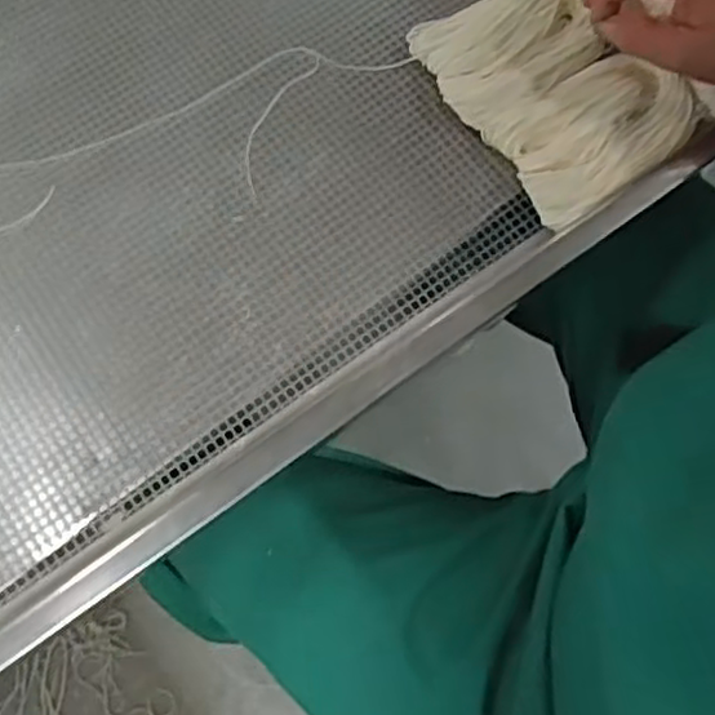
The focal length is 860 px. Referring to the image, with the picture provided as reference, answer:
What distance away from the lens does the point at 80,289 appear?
0.517m

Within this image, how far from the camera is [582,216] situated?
555mm

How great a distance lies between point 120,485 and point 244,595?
4.26 inches

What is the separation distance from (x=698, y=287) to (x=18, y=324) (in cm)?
44.0

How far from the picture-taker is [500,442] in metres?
1.085

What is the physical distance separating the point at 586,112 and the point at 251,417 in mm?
301

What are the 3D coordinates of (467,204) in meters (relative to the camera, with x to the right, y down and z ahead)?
(0.071, -0.103, 0.569)

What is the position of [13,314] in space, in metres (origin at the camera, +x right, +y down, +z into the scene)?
(-0.215, -0.027, 0.512)

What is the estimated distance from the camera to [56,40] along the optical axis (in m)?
0.562

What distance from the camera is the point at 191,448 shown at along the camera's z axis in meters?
0.508

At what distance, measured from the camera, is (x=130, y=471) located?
1.636 feet

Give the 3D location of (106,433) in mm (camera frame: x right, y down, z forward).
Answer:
(-150, 43, 501)

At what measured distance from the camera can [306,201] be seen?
555 millimetres

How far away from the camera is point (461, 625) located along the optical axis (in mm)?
500

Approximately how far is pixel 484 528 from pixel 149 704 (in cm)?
71.5

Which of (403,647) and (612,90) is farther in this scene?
(612,90)

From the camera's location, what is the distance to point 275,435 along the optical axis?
50.7 centimetres

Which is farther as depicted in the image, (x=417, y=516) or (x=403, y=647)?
(x=417, y=516)

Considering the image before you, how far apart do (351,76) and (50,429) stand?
0.307 m

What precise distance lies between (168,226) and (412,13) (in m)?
0.242
